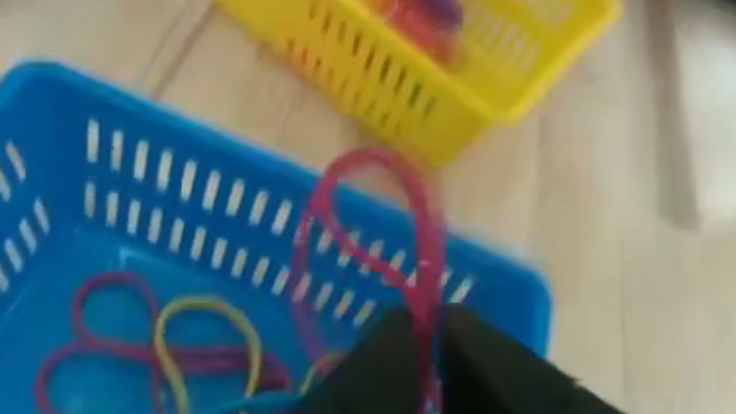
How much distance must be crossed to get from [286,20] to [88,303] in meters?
0.129

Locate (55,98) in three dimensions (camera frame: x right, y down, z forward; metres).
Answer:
(-0.082, -0.028, 0.167)

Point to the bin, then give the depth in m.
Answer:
(166, 362), 0.178 m

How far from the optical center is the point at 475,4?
12.05 inches

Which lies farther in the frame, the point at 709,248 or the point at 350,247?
the point at 709,248

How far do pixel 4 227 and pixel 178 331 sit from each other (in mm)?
56

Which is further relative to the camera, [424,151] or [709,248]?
[709,248]

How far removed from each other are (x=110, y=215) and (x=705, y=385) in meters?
0.230

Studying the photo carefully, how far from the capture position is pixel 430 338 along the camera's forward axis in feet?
0.345

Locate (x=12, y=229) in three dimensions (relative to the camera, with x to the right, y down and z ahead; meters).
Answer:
(-0.097, 0.006, 0.173)

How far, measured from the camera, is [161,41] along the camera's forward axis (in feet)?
0.844

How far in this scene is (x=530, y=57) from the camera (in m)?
0.301

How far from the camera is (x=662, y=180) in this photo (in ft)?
1.012

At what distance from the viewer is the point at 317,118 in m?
0.261

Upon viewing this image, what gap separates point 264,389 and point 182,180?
6.6 cm

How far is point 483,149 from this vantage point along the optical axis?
0.281 metres

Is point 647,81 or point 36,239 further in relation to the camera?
point 647,81

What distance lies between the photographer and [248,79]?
261 mm
